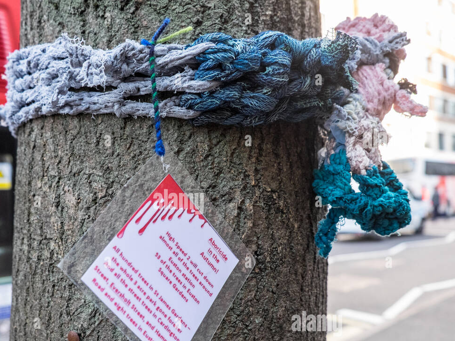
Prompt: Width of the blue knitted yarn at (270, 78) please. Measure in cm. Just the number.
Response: 8.4

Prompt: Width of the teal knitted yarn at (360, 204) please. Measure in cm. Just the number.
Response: 9.9

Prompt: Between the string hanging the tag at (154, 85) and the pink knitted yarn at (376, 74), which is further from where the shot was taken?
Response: pink knitted yarn

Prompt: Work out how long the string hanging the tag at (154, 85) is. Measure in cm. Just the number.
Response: 14.4

